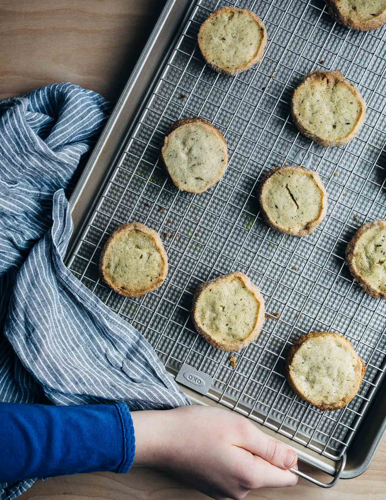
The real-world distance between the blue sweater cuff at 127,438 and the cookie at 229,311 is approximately 14.0 centimeters.
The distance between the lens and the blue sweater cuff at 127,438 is 51.1 centimeters.
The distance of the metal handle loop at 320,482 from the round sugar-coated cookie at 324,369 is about 9.8 centimeters.
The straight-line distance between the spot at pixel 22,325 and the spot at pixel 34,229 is 8.7 centimeters.
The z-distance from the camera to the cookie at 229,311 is 56.2 centimeters.
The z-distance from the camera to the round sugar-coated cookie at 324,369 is 56.1 centimeters.
